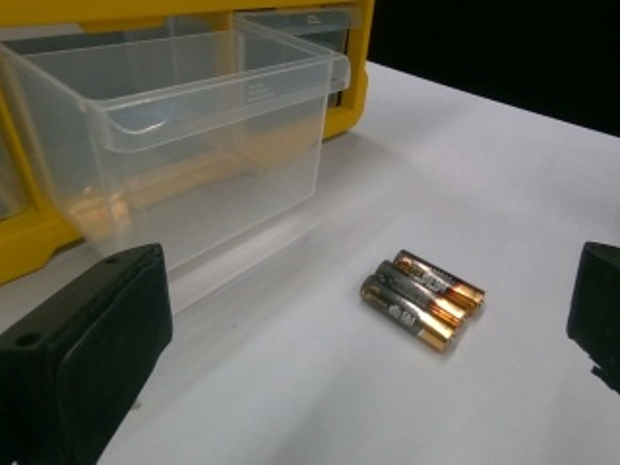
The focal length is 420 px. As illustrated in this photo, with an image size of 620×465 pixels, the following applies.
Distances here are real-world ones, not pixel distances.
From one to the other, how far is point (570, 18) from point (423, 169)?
604 millimetres

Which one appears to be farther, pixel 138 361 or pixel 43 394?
pixel 138 361

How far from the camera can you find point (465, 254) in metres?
0.252

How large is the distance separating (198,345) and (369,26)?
0.267 meters

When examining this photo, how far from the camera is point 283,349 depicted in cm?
18.7

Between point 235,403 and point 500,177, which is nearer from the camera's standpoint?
point 235,403

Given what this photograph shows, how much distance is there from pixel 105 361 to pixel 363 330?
0.478 feet

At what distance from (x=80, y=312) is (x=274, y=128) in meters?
0.137

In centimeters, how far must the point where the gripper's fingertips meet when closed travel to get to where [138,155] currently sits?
8.6

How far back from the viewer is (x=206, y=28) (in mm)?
232

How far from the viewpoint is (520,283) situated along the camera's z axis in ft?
0.771

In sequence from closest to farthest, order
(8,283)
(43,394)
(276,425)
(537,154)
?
(43,394)
(276,425)
(8,283)
(537,154)

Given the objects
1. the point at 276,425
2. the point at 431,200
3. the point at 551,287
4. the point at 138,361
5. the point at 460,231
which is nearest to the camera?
the point at 138,361

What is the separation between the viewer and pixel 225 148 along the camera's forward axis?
0.564 feet

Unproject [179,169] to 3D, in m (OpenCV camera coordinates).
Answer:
(-0.049, -0.024, 0.159)

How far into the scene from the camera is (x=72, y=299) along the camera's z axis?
0.069 m

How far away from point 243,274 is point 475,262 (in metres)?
0.136

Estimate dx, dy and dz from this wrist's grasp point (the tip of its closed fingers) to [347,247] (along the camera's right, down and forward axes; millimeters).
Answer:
(9, 1, 135)

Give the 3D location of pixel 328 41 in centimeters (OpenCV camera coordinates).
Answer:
(1.4, -14.4, 31.5)

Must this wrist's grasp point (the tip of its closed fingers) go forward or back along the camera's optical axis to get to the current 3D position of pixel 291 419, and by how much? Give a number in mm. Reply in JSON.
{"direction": "forward", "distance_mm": 49}

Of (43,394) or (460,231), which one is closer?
(43,394)

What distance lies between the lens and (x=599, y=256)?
0.259ft

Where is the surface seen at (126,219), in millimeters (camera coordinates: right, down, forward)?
(-67, -5, 156)

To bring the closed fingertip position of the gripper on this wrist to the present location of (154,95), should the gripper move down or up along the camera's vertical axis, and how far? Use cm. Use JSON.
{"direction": "up", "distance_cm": 5.1}

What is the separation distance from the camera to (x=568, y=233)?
0.279 metres

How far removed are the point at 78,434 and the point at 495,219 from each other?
0.912 ft

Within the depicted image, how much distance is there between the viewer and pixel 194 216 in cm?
17.8
